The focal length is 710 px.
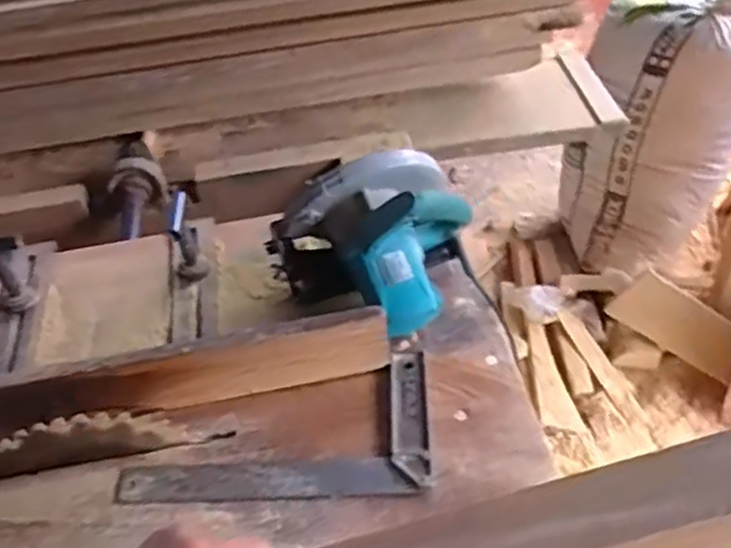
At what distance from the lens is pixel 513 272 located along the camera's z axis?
2.055 m

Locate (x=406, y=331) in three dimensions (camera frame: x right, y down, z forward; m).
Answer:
(0.052, 0.073, 0.901)

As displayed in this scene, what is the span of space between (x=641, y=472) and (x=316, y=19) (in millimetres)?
1099

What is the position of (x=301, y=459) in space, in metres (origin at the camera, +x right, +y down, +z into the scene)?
(-0.071, 0.207, 0.794)

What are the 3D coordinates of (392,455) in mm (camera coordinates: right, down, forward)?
(30, 200, 788)

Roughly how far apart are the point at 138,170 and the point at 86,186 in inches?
6.59

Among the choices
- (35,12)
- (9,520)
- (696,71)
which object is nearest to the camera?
(9,520)

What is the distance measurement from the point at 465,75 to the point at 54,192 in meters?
0.816

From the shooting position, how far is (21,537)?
0.760 metres

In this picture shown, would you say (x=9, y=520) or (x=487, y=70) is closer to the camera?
(x=9, y=520)

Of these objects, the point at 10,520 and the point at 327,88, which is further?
the point at 327,88

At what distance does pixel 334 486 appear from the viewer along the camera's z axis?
2.527ft

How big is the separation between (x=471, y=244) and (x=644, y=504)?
6.037ft

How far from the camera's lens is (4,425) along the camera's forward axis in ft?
2.767

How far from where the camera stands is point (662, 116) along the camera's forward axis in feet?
5.756

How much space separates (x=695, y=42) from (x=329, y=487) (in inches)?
54.86

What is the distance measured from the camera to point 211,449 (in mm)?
823

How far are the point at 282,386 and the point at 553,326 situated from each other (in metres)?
1.127

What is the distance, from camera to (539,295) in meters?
1.839

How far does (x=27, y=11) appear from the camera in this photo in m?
1.291

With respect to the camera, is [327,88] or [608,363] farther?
[608,363]

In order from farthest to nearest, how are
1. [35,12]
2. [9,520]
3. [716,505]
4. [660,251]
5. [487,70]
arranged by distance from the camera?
[660,251]
[487,70]
[35,12]
[9,520]
[716,505]

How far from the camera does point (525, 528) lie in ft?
1.303
